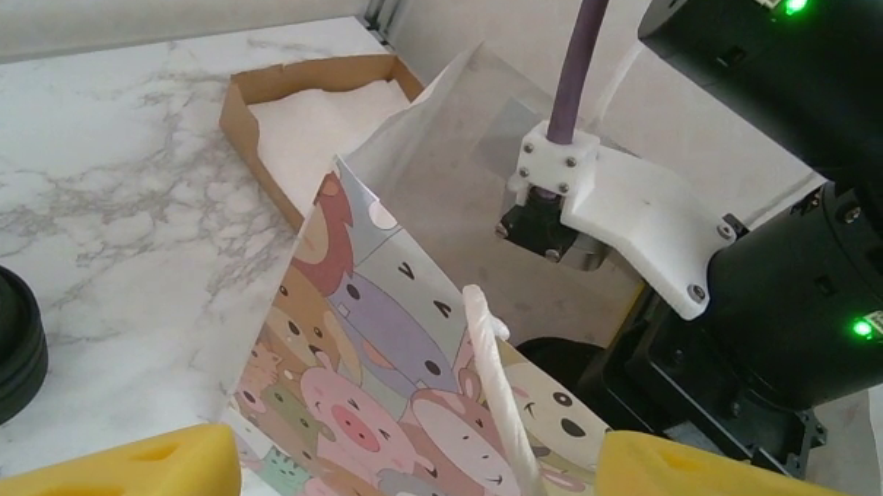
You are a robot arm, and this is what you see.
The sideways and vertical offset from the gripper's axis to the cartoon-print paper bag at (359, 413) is 3cm to the left and 9cm down.
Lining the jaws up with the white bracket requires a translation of 7cm to the right and 0cm up.
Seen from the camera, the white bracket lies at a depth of 19cm.
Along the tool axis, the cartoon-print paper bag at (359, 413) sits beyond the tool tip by 11cm.
